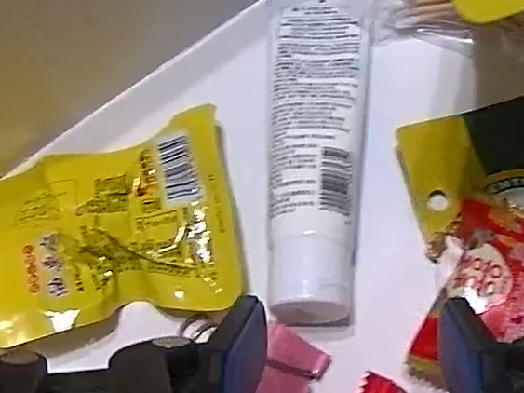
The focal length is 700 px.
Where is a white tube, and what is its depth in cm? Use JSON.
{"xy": [318, 45], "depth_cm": 27.3}
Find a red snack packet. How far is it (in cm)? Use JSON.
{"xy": [509, 250], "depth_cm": 23.8}
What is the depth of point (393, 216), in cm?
25.3
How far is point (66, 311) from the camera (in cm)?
22.7
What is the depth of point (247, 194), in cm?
26.0
